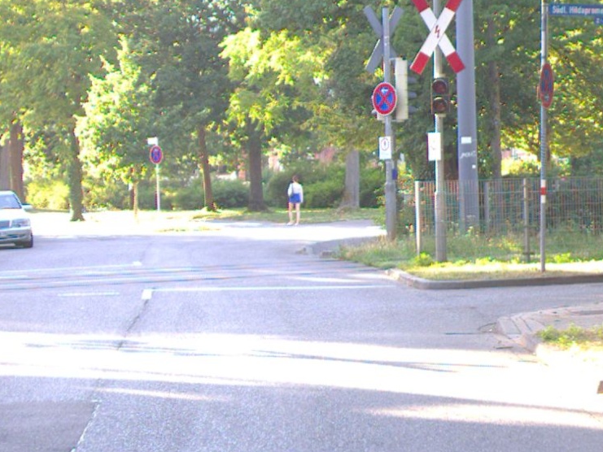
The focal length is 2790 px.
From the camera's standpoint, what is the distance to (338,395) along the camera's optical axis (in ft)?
63.7

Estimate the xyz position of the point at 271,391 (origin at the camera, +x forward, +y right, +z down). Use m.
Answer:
(19.66, -0.21, 1.16)

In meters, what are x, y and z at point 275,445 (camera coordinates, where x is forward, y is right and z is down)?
(15.81, -0.15, 1.23)

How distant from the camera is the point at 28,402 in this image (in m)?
19.0

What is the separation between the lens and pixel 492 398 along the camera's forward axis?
62.1 ft

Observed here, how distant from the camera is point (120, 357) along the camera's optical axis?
2401 centimetres

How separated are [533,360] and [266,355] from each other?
2436mm

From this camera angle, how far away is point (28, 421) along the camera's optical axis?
17484 mm

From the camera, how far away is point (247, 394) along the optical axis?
774 inches

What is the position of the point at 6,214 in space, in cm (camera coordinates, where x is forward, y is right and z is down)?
(6828, -720, -28)

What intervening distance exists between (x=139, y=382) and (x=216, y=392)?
42.1 inches

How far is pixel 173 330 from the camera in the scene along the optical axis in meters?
28.1

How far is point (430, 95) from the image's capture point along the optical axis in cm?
5084

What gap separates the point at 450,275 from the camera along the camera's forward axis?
3714 cm

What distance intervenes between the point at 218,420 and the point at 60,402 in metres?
1.90
